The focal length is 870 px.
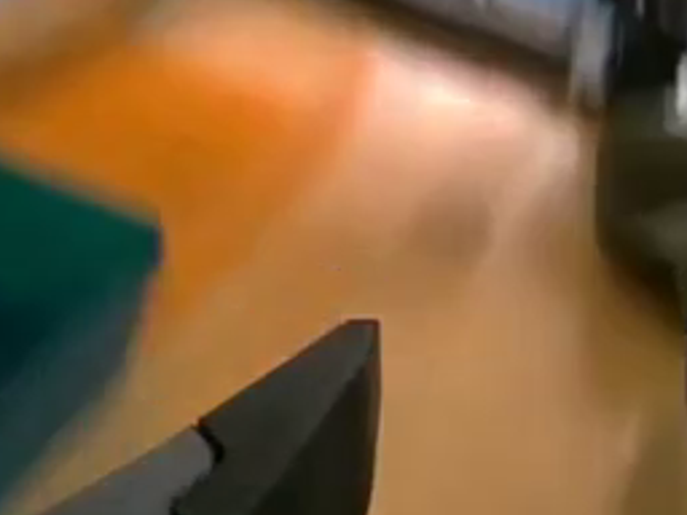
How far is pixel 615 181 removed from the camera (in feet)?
1.835

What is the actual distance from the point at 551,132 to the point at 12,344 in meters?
0.417

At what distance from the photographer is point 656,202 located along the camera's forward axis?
543mm

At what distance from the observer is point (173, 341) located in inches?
15.38

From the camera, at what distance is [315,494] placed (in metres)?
0.078

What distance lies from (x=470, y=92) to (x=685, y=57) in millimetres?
184

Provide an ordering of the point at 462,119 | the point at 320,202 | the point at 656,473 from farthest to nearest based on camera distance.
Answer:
the point at 462,119 → the point at 320,202 → the point at 656,473

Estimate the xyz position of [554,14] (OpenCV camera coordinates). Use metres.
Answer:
(0.199, -0.228, 0.788)

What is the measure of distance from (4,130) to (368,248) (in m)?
0.205

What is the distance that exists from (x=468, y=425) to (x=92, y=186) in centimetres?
22.7

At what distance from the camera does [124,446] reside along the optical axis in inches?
13.43

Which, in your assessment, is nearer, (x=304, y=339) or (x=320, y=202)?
(x=304, y=339)

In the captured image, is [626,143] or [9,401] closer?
[9,401]

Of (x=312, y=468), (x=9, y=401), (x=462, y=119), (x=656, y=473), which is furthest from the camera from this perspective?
(x=462, y=119)

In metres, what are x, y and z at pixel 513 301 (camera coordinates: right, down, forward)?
(0.094, 0.024, 0.468)

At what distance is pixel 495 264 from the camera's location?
19.34 inches

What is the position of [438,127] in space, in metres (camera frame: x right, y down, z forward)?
(0.069, -0.092, 0.606)

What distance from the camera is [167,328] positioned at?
1.299 feet

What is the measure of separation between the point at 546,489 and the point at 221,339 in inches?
6.15

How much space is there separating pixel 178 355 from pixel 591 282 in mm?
244

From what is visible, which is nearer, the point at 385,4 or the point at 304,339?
the point at 304,339

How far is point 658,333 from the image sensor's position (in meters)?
0.473

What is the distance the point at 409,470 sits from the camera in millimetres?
362
